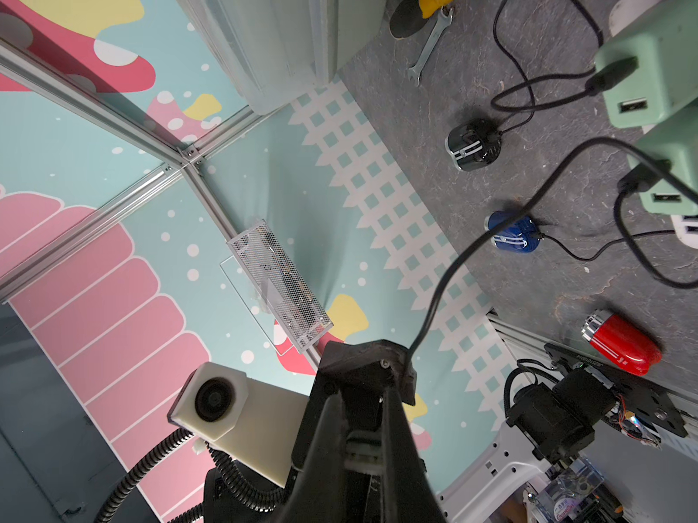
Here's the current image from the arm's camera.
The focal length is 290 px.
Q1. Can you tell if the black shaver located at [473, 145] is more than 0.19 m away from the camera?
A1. yes

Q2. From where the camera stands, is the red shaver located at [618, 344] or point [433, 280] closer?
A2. I'd say the red shaver located at [618, 344].

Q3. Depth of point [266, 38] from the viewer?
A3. The depth is 0.30 m.

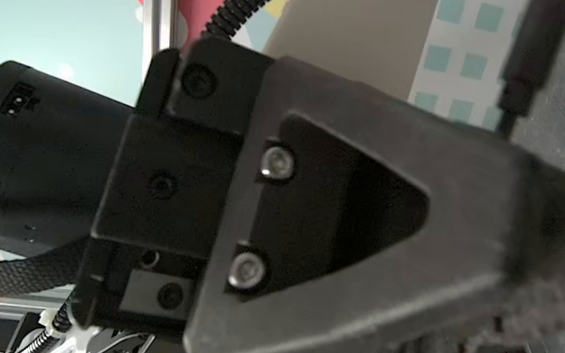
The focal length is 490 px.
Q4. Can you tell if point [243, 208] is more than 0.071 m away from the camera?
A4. yes

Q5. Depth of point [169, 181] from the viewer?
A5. The depth is 0.13 m.

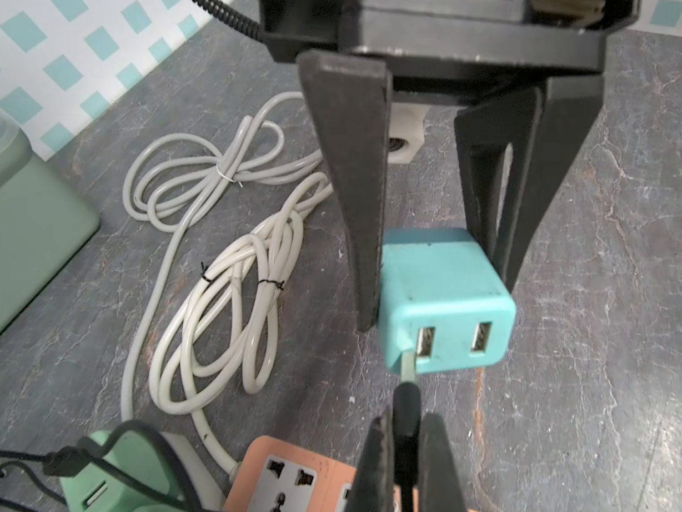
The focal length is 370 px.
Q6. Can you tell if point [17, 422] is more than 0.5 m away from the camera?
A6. no

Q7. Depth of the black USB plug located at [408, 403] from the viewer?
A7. The depth is 0.09 m.

